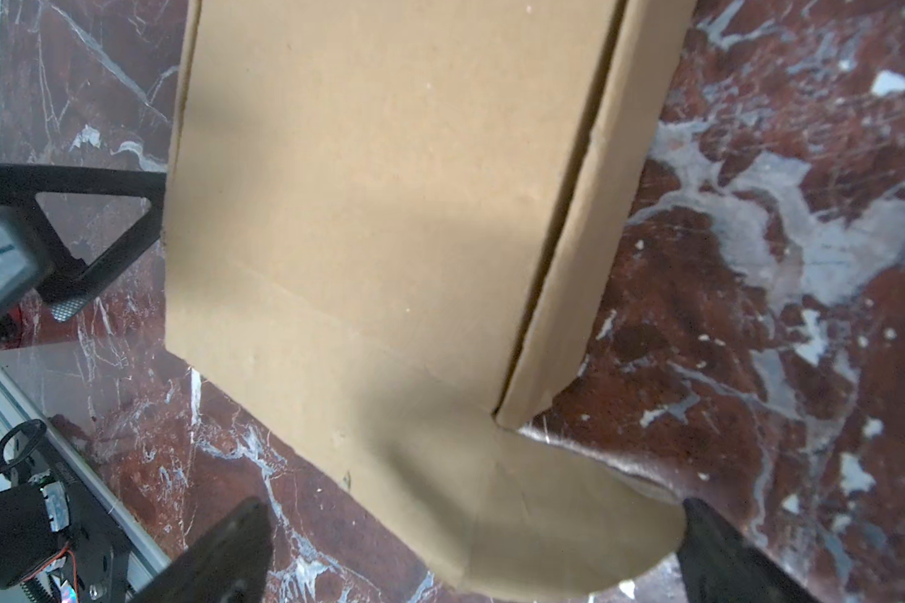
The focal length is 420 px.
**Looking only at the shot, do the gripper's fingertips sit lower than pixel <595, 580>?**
no

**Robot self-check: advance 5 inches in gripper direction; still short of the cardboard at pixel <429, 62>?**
no

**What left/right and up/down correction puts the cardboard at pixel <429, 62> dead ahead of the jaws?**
0.3 inches left, 3.4 inches up

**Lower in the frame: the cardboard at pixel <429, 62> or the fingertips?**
the fingertips

